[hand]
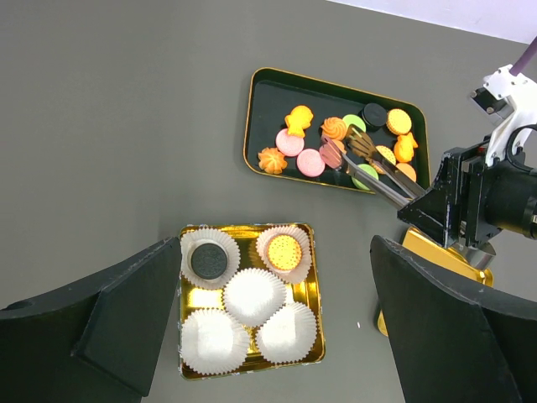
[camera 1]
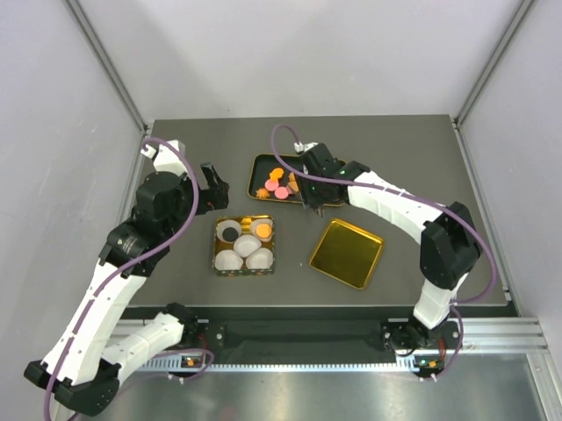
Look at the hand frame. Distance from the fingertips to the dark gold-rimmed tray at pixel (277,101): 420 mm.
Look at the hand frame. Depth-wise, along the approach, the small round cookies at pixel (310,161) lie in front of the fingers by 289 mm.
